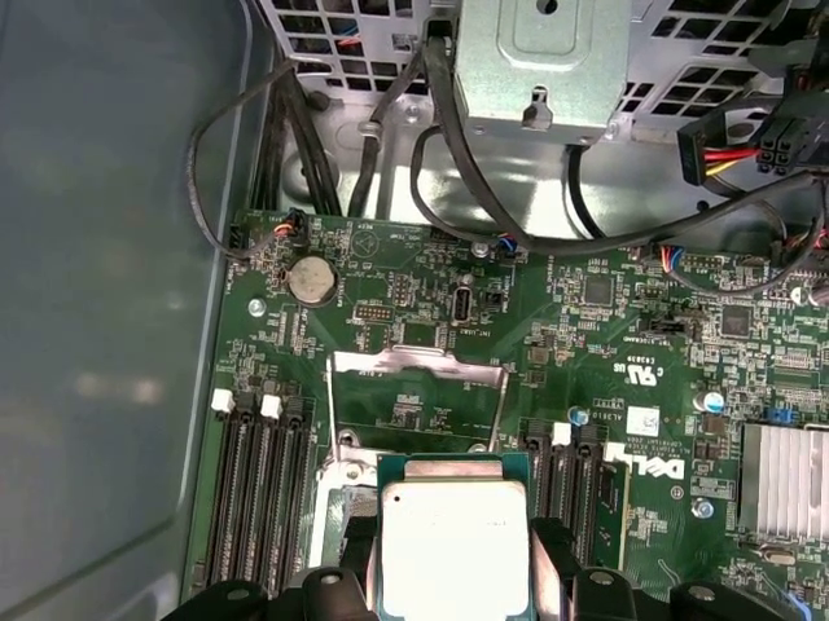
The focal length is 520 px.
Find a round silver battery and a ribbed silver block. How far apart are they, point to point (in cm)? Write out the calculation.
Round silver battery: at (308, 277), depth ≈ 21.9 cm
Ribbed silver block: at (784, 480), depth ≈ 20.0 cm
Offset across the image ≈ 20.7 cm
Depth offset = 21.9 - 20.0 = 1.9 cm
Straight-line distance = √(offset across the image² + depth offset²) = √(20.7² + 1.9²) = 20.8 cm
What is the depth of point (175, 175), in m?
0.18
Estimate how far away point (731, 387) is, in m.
0.21
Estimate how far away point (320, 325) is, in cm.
22.3
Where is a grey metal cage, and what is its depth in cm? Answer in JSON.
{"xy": [538, 66], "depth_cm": 14.4}
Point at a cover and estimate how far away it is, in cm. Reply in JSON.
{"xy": [441, 364], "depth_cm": 21.7}
